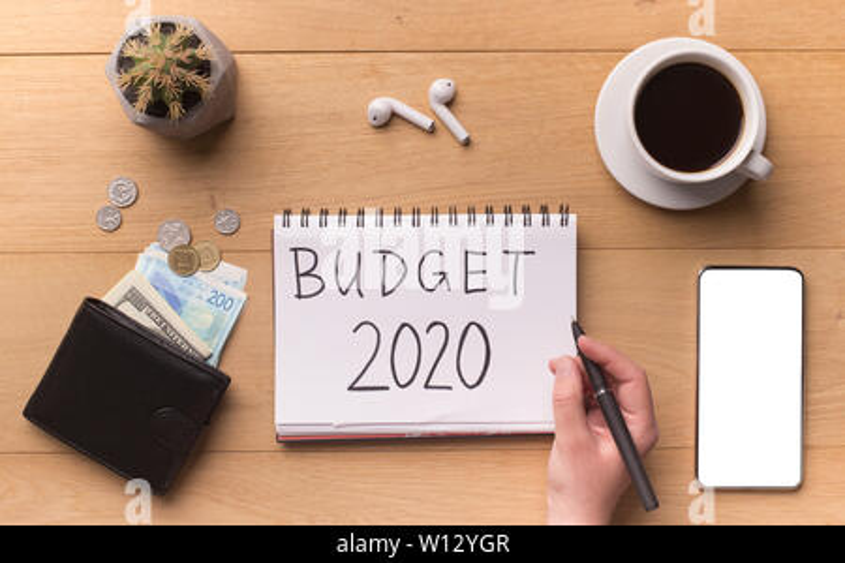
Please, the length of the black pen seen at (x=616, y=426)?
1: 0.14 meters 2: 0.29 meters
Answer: 1
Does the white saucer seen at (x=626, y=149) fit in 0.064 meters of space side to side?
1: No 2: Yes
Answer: 1
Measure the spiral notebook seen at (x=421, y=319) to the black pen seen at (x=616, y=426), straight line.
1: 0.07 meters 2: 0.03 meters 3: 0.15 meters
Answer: 3
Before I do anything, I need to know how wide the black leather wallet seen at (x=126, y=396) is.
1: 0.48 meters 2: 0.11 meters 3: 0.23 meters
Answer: 2
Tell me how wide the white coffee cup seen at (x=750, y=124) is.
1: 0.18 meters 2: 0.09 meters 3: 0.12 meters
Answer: 2
